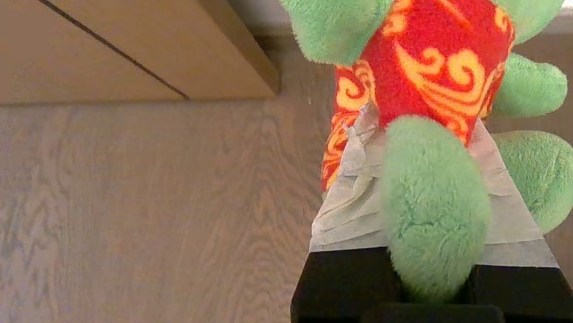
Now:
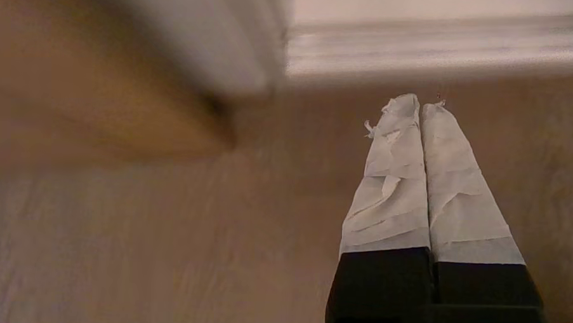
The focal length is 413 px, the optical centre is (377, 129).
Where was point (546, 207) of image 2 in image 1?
out of view
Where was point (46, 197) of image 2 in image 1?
[81, 131]
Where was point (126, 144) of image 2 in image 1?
[157, 67]
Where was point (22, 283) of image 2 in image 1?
[49, 219]
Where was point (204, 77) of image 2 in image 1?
[251, 2]
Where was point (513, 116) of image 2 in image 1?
out of view
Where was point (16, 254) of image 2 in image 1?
[47, 188]
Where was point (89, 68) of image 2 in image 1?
out of view
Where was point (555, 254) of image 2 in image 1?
out of view
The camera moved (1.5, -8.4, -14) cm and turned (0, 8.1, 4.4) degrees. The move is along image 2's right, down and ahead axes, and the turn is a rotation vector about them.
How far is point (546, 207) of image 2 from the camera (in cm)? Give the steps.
Same point in image 1: out of view, so can't triangulate
Estimated depth ≈ 84.6 cm
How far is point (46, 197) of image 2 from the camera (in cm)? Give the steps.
Same point in image 1: (81, 131)
Lens distortion: small
With the camera's turn undone = (81, 131) rotated by (0, -8.1, -4.4) degrees = (-17, 159)
Disparity in x = -17 - 46 = -63 px
Pixels from centre = -17 - 377 = -394 px
Depth = (focal length * move right - pixels from centre * move ahead) / disparity = (413 * 1.5 - (-394) * (-14)) / (-63) = (619.5 - 5516) / (-63) = -4896.5 / (-63) = 77.7 cm
